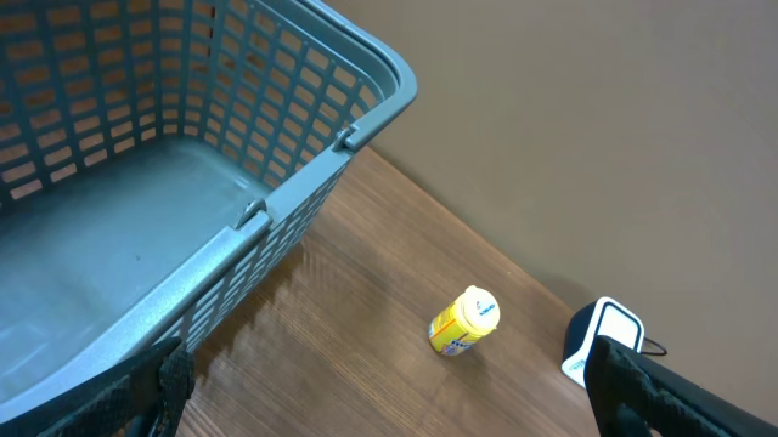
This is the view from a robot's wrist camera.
Query: After a 20 cm push forward along its pointing axis, is the end effector still shy of the yellow can?
A) No B) Yes
Result: B)
Query: Does the end effector have to travel left to line up with the yellow can?
A) No B) Yes
Result: A)
